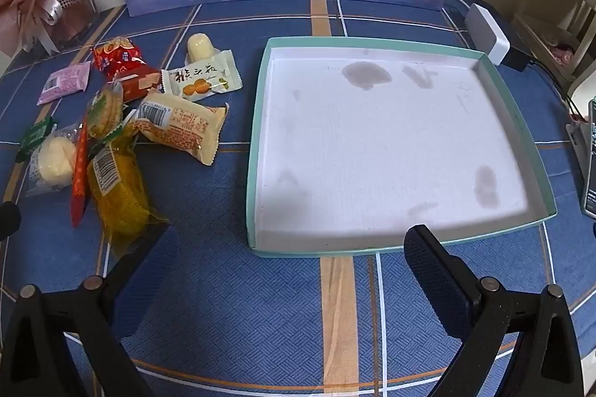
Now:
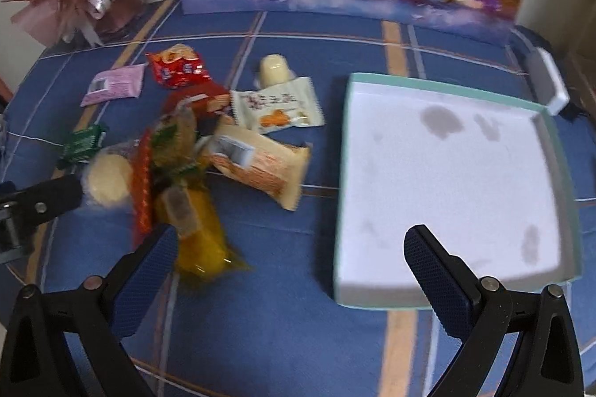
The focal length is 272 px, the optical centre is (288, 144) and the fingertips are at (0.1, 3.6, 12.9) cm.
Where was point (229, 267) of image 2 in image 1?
[151, 222]
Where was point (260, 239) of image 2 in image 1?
[181, 196]
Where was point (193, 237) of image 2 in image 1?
[113, 191]
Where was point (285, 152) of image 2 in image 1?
[200, 110]
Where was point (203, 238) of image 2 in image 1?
[122, 191]
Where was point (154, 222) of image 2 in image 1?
[85, 186]
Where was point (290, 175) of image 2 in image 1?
[205, 130]
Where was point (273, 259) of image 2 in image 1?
[192, 214]
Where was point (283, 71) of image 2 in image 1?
[206, 47]
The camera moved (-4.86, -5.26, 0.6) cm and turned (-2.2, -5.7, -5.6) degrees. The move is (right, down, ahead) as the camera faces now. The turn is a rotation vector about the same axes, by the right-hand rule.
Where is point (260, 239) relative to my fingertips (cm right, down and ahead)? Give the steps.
Same point in image 1: (181, 196)
Lens distortion: small
Corrected for the turn = (181, 196) rotated by (2.2, 5.7, 5.6) degrees = (208, 175)
Disparity in y = 175 - 239 = -64 px
Pixels from centre = 175 - 144 = 31 px
Depth = (focal length * move down - pixels from centre * move ahead) / disparity = (272 * (-5.26) - 31 * 0.6) / (-64) = (-1430.72 - 18.6) / (-64) = -1449.32 / (-64) = 22.6 cm
Right of the camera: about -2.4 cm
Down from the camera: about 8.3 cm
From the fingertips = (right, down, depth) - fingertips = (-2.4, 8.3, 22.6) - (0.1, 3.6, 12.9) = (-2.5, 4.7, 9.7) cm
Would the fingertips close on that exact spot? no
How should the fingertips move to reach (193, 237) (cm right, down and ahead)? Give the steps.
Same point in image 1: (113, 191)
Lens distortion: large, but it has little effect on this depth
Corrected for the turn = (113, 191) rotated by (2.2, 5.7, 5.6) degrees = (147, 163)
Disparity in y = 163 - 237 = -74 px
Pixels from centre = 163 - 144 = 19 px
Depth = (focal length * move down - pixels from centre * move ahead) / disparity = (272 * (-5.26) - 19 * 0.6) / (-74) = (-1430.72 - 11.4) / (-74) = -1442.12 / (-74) = 19.5 cm
Right of the camera: about -7.4 cm
Down from the camera: about 7.2 cm
From the fingertips = (right, down, depth) - fingertips = (-7.4, 7.2, 19.5) - (0.1, 3.6, 12.9) = (-7.5, 3.6, 6.6) cm
Would the fingertips close on that exact spot? no
